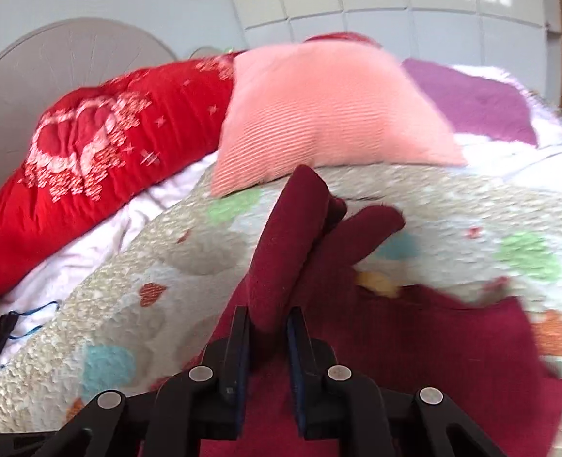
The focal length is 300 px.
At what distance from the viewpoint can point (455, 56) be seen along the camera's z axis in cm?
131.3

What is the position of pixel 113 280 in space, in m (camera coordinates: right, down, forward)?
(-0.249, 0.076, 0.391)

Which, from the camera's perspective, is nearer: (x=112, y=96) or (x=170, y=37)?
(x=112, y=96)

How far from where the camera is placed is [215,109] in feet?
1.988

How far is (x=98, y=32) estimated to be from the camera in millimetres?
1106

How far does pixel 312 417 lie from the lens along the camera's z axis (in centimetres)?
6.6

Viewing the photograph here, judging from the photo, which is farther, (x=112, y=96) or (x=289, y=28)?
(x=289, y=28)

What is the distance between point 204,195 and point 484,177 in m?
0.466

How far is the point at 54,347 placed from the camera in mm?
304

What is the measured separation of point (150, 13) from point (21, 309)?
173.5 centimetres

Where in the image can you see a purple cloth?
(473,100)

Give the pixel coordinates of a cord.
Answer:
(37, 310)

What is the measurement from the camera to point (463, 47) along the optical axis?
124.7 centimetres

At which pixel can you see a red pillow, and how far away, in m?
(105, 158), 0.488 m

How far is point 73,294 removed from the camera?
1.214 feet

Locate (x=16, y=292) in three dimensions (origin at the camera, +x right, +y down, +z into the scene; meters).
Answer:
(-0.554, 0.130, 0.434)

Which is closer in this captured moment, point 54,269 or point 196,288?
point 196,288

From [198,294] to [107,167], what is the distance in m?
0.335

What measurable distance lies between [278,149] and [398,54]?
161.3cm

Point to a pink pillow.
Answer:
(328, 114)

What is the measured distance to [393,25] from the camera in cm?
139.2
